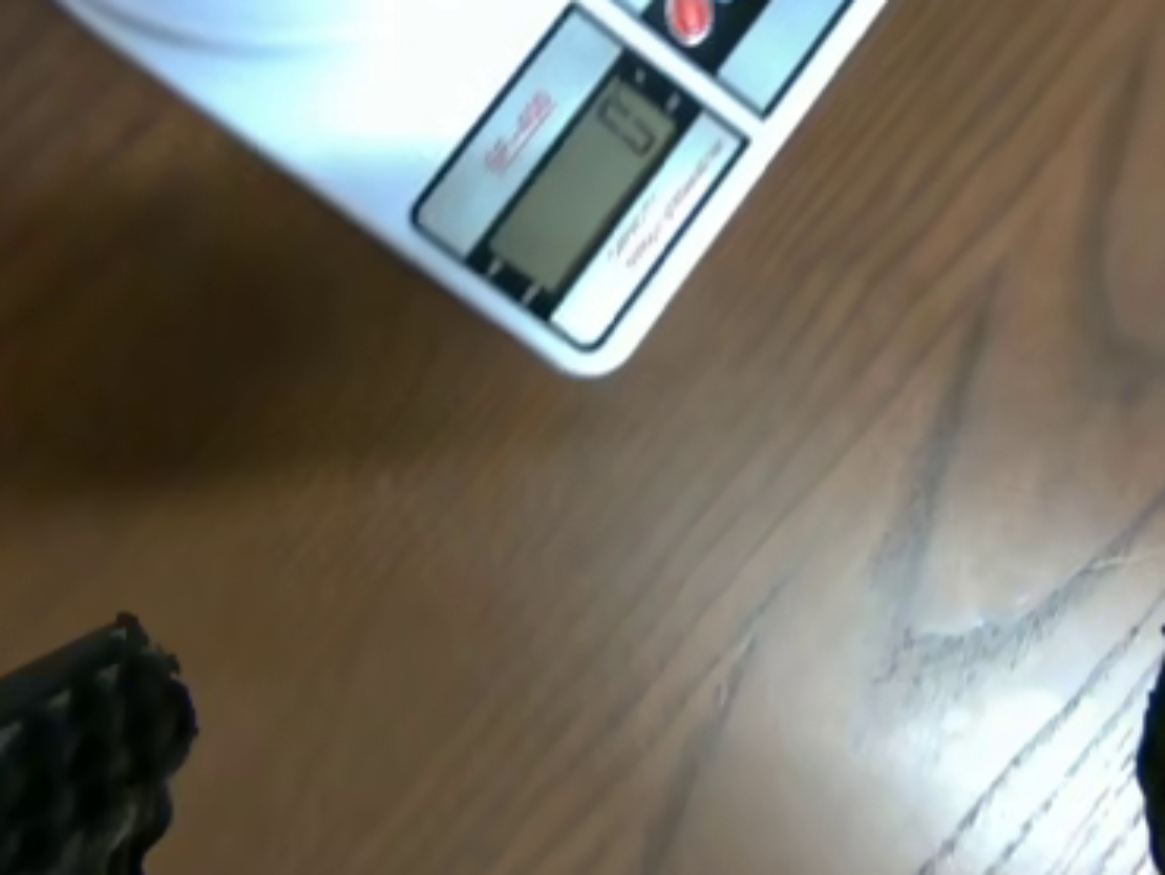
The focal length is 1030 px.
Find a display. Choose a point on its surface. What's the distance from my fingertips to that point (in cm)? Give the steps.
Where the fingertips would meet: at (663, 699), depth ≈ 9.5 cm
Display: at (625, 130), depth ≈ 25.0 cm
Forward = object depth − fingertip depth = 25.0 − 9.5 = 15.5 cm
Right of the fingertips ≈ -1.1 cm
Down from the fingertips ≈ -8.4 cm
Total distance = √(forward² + right² + down²) = √(15.5² + (-1.1)² + (-8.4)²) = 17.7 cm
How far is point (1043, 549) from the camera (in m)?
0.268
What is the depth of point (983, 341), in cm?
27.1
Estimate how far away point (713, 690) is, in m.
0.258
